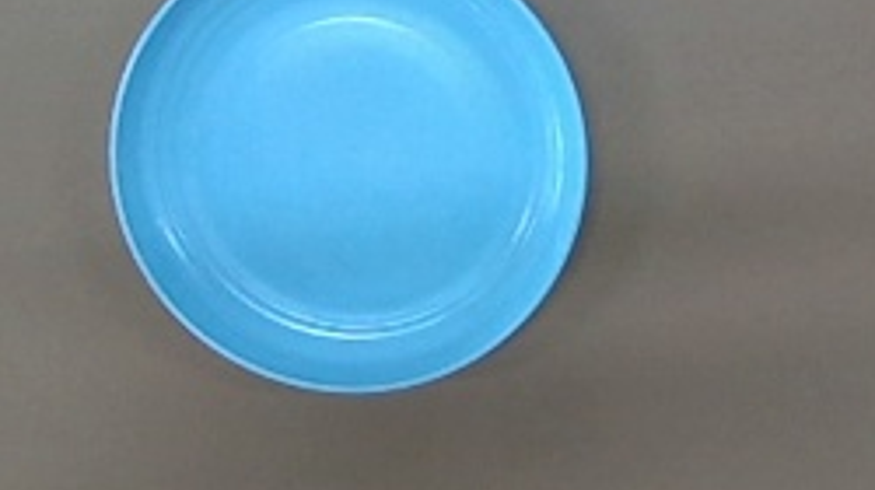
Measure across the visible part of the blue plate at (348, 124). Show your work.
Physical size: about 19.6 cm
Edges: (113, 157), (586, 157)
Apparent size = 586 - 113 = 473 px
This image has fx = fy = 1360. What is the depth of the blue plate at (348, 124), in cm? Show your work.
Depth = focal length * physical size / apparent size = 1360 * 19.6 / 473 = 56.4 cm
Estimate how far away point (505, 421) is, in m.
0.603
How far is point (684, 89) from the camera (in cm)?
57.7
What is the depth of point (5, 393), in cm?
60.6
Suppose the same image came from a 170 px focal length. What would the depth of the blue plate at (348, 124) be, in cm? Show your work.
Depth = focal length * physical size / apparent size = 170 * 19.6 / 473 = 7.0 cm
